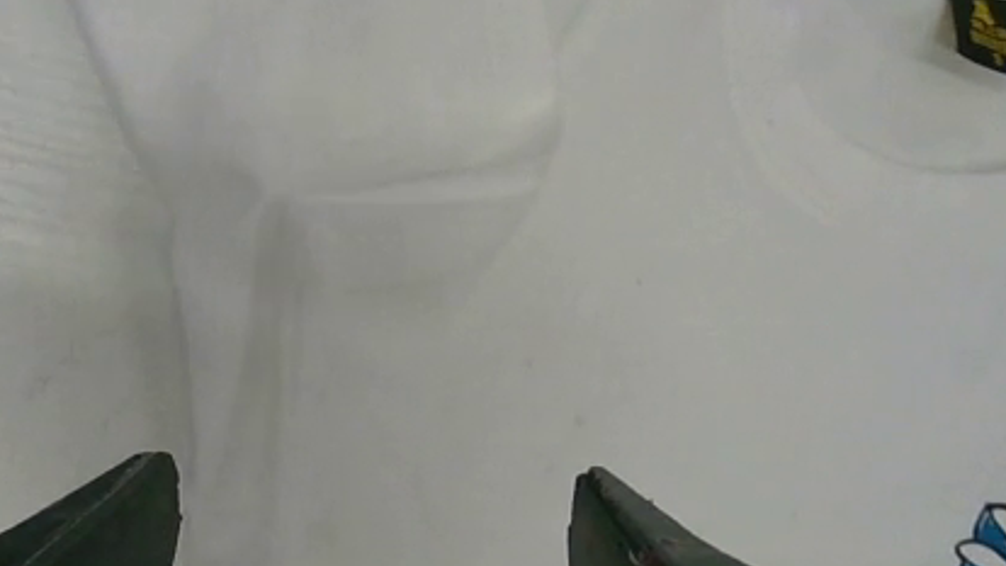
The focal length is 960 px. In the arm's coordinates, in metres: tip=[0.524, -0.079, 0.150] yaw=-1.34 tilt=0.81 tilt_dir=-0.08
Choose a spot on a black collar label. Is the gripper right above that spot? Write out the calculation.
Black collar label: pixel (995, 23)
Going straight down, the gripper lands at: (253, 384)
Gap right in the image ≈ 0.249 m
Gap up in the image ≈ 0.114 m
Image right, in the arm's axes = (cos(yaw), sin(yaw)) = (cos(-1.34), sin(-1.34)) = (0.229, -0.973)
Image up, in the arm's axes = (-sin(yaw), cos(yaw)) = (0.973, 0.229)
Move = gap right · image right + gap up · image up = 0.249 · (0.229, -0.973) + 0.114 · (0.973, 0.229) = (0.168, -0.216) m
New position = tip + move = (0.524, -0.079) + (0.168, -0.216) = (0.692, -0.295) m
Length of the move = √(0.168² + (-0.216)²) = 0.274 m
Lined up (within 0.02 m)? 0.274 ≥ 0.02, so no
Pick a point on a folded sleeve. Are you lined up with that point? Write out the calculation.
Folded sleeve: pixel (334, 49)
Going straight down, the gripper lands at: (253, 384)
Gap right in the image ≈ 0.022 m
Gap up in the image ≈ 0.091 m
Image right, in the arm's axes = (cos(yaw), sin(yaw)) = (cos(-1.34), sin(-1.34)) = (0.229, -0.973)
Image up, in the arm's axes = (-sin(yaw), cos(yaw)) = (0.973, 0.229)
Move = gap right · image right + gap up · image up = 0.022 · (0.229, -0.973) + 0.091 · (0.973, 0.229) = (0.094, -0.001) m
New position = tip + move = (0.524, -0.079) + (0.094, -0.001) = (0.618, -0.080) m
Length of the move = √(0.094² + (-0.001)²) = 0.094 m
Lined up (within 0.02 m)? 0.094 ≥ 0.02, so no
